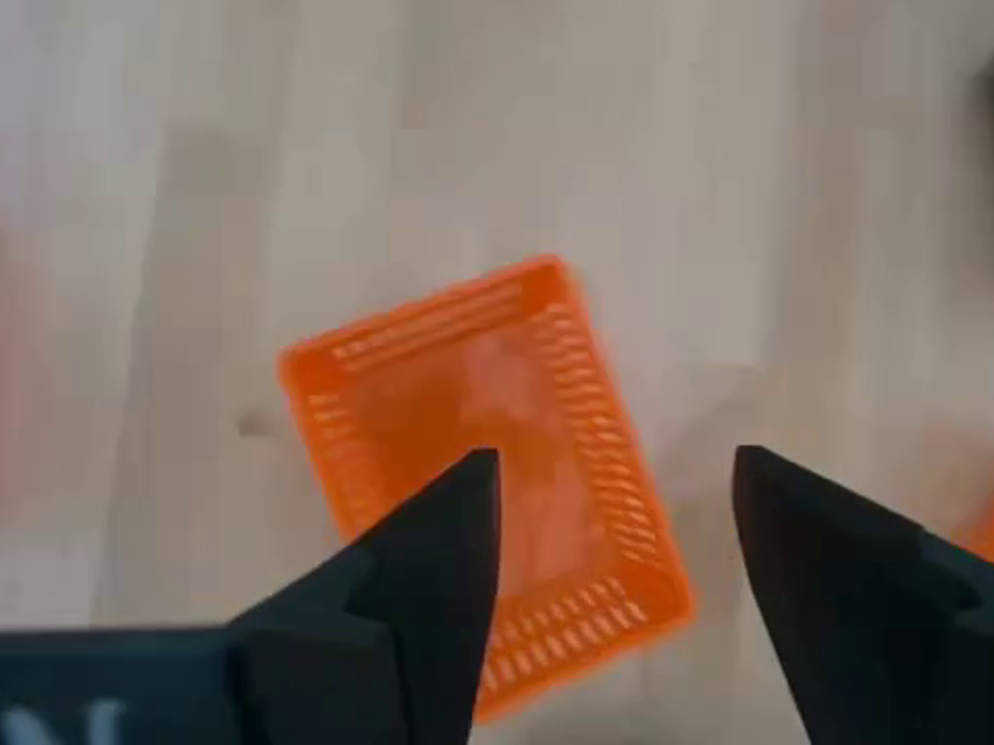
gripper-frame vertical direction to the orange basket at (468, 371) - down
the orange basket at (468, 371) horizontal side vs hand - left
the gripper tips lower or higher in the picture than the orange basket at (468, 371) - lower
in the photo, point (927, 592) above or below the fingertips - below
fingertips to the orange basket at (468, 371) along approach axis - 18.4 cm
